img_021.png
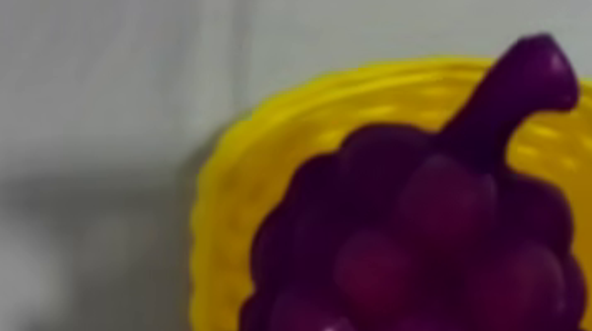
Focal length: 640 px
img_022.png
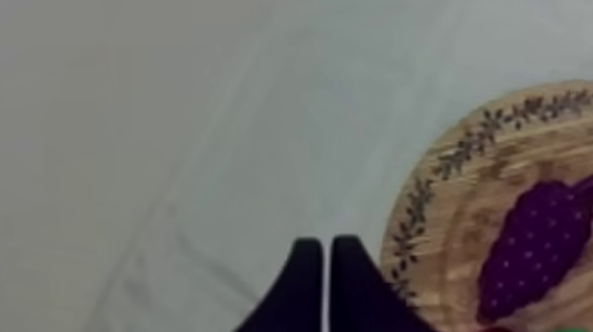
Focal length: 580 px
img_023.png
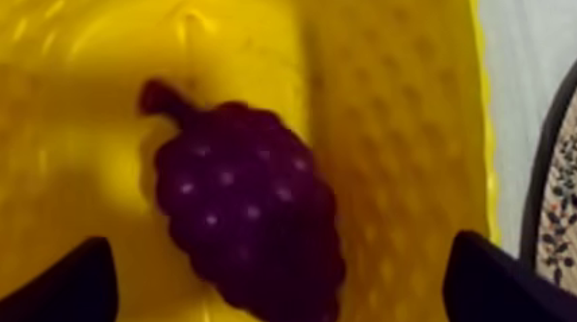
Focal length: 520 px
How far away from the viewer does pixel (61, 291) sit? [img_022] 57 centimetres
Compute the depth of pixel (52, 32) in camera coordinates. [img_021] 41 centimetres
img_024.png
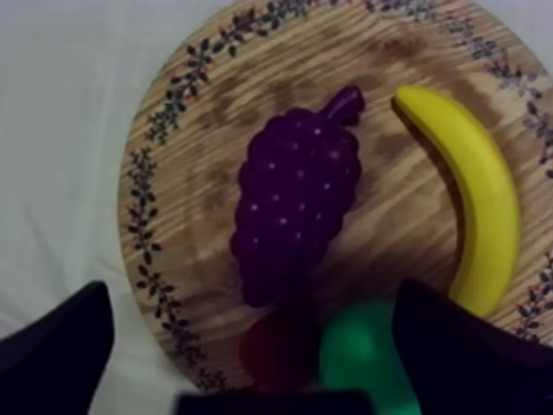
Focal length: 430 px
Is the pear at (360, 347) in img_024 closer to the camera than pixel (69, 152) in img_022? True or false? True
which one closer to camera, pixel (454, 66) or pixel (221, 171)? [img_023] Pixel (454, 66)
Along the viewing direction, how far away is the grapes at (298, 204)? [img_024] 23 centimetres
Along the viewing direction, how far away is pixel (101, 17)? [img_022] 49 centimetres
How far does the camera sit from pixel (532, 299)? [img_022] 41 centimetres
